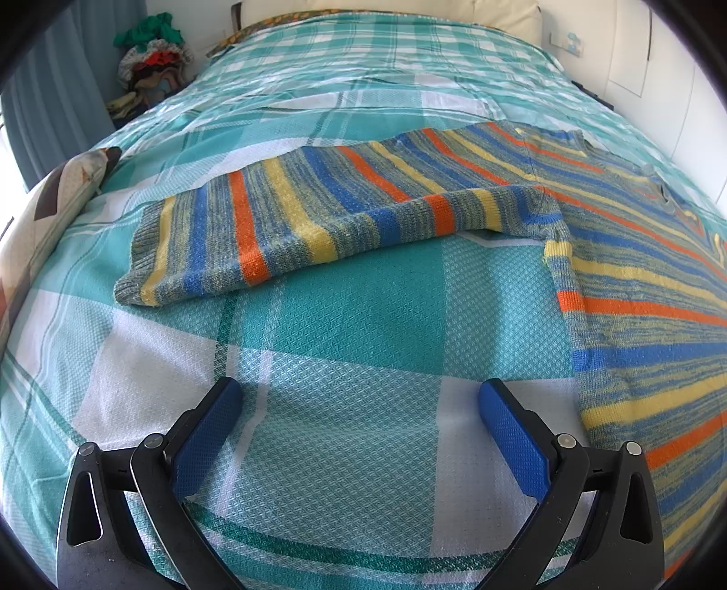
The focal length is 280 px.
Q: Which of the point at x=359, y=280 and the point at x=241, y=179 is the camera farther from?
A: The point at x=241, y=179 lies farther out.
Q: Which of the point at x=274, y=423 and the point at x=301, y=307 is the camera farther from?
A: The point at x=301, y=307 lies farther out.
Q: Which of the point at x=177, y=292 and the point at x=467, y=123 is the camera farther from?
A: The point at x=467, y=123 lies farther out.
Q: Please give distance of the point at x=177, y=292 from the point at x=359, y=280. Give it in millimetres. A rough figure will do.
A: About 80 mm, straight-line.
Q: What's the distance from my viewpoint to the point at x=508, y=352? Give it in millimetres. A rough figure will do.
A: That's 92 mm.
